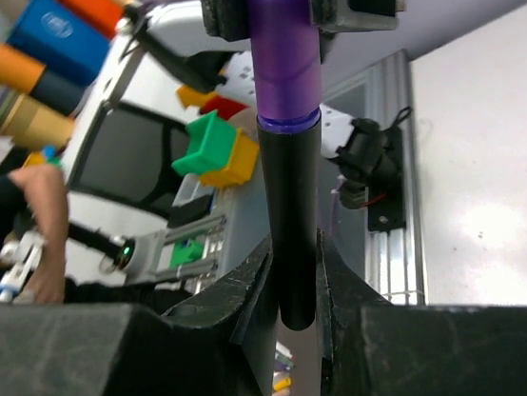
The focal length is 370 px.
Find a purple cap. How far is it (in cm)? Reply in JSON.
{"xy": [283, 34], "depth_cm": 7.6}
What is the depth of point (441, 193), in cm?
58.6
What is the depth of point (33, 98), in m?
2.363
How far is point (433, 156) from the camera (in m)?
0.627
